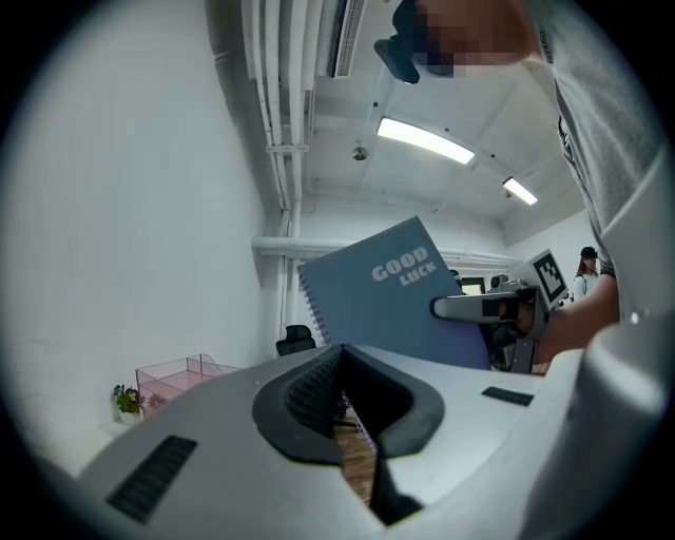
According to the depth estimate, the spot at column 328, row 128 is 5 feet from the camera.
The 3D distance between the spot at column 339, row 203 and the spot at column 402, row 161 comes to 4 feet.
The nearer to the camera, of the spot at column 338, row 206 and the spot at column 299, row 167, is the spot at column 299, row 167.
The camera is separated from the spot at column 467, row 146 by 4 feet.
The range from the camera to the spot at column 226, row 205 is 3 feet.
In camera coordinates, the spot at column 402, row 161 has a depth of 6 feet.
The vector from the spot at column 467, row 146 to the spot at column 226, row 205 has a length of 8 feet.
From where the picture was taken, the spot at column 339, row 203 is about 8 feet away.
